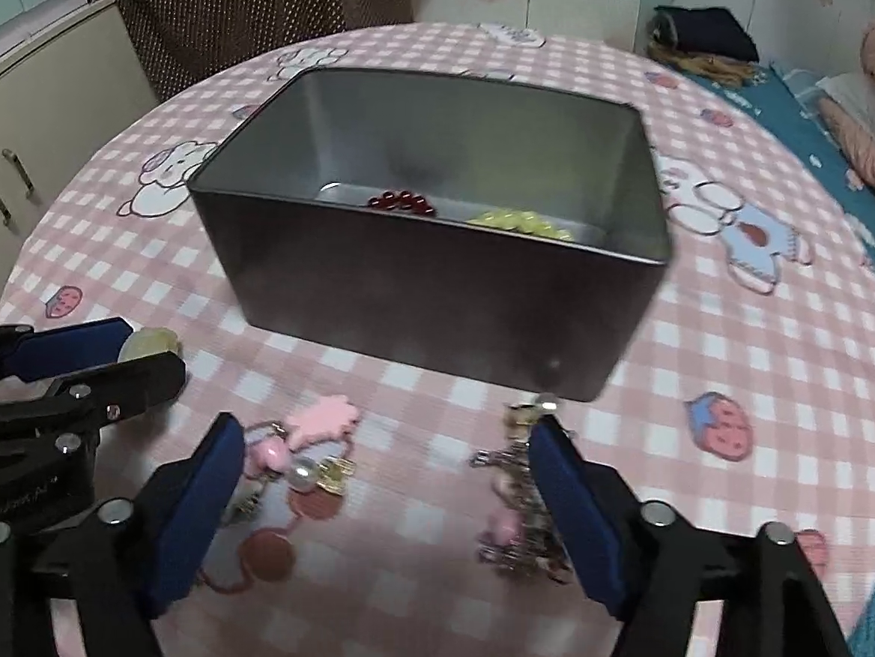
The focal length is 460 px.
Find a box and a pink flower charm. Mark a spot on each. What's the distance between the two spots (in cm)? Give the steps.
Box: pixel (447, 295), depth ≈ 13.0 cm
Pink flower charm: pixel (327, 420), depth ≈ 14.7 cm
Offset in the image plane ≈ 5.5 cm
Depth offset = 14.7 - 13.0 = 1.7 cm
Distance = √(offset in the image plane² + depth offset²) = √(5.5² + 1.7²) = 5.8 cm
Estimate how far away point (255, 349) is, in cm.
17.4
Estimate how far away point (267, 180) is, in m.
0.179
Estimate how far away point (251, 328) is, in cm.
18.1
